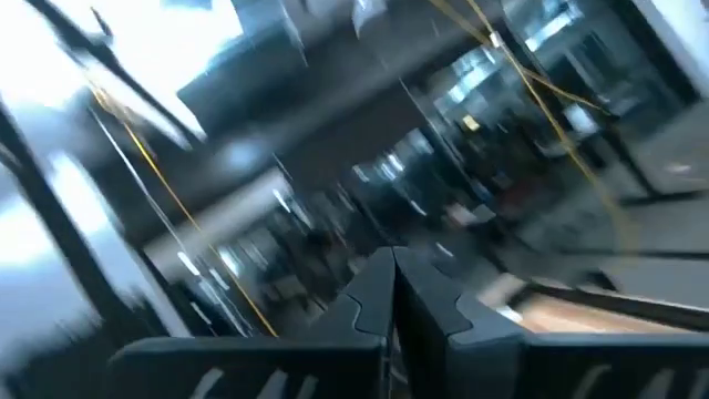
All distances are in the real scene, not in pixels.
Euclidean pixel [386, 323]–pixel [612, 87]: 3.84 meters
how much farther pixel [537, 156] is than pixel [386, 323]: 2.67 meters
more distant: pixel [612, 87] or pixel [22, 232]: pixel [612, 87]
